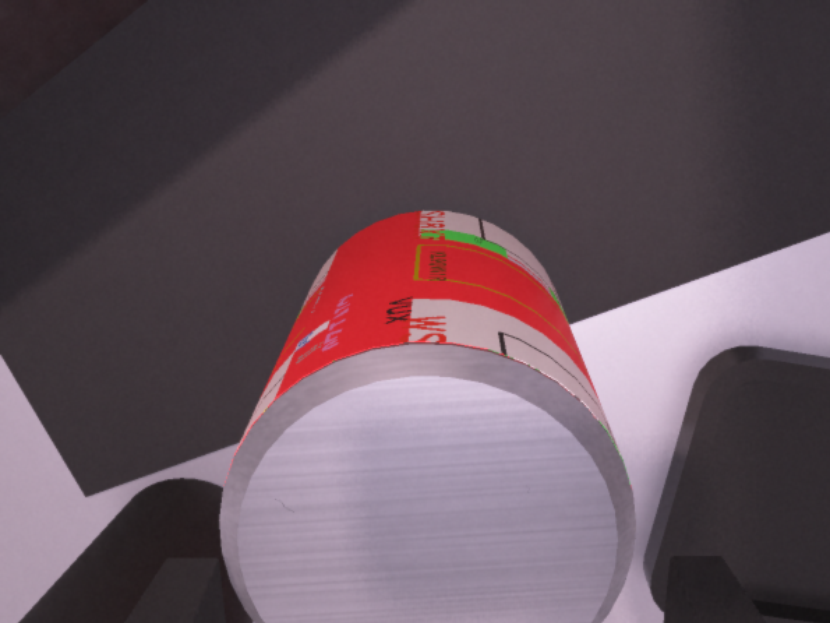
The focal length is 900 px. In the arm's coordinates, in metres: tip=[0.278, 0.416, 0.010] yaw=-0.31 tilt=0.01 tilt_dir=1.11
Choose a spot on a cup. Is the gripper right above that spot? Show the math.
Cup: at (127, 573)
Going straight down, the gripper lands at: (444, 601)
Error right in the picture ~ -0.078 m
Error up in the picture ~ -0.030 m (measured parallel to the ground, though from here the point appears above the landing spot)
Picture right, in the arm's axes = (cos(yaw), sin(yaw)) = (cos(-0.31), sin(-0.31)) = (0.952, -0.305)
Picture up, in the arm's axes = (-sin(yaw), cos(yaw)) = (0.305, 0.952)
Move = error right * picture right + error up * picture up = -0.078 * (0.952, -0.305) + (-0.030) * (0.305, 0.952) = (-0.083, -0.005) m
Goal = tip + move = (0.278, 0.416) + (-0.083, -0.005) = (0.195, 0.411) m
Distance to move = sqrt((-0.083)**2 + (-0.005)**2) = 0.083 m
Lined up (within 0.02 m)? 0.083 >= 0.02, so no
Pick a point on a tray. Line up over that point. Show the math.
Tray: at (787, 489)
Going straight down, the gripper lands at: (444, 601)
Error right in the picture ~ 0.105 m
Error up in the picture ~ -0.041 m (measured parallel to the ground, though from here the point appears above the landing spot)
Picture right, in the arm's axes = (cos(yaw), sin(yaw)) = (cos(-0.31), sin(-0.31)) = (0.952, -0.305)
Picture up, in the arm's axes = (-sin(yaw), cos(yaw)) = (0.305, 0.952)
Move = error right * picture right + error up * picture up = 0.105 * (0.952, -0.305) + (-0.041) * (0.305, 0.952) = (0.087, -0.071) m
Goal = tip + move = (0.278, 0.416) + (0.087, -0.071) = (0.365, 0.345) m
Distance to move = sqrt(0.087**2 + (-0.071)**2) = 0.112 m
Already lined up (within 0.02 m)? 0.112 >= 0.02, so no
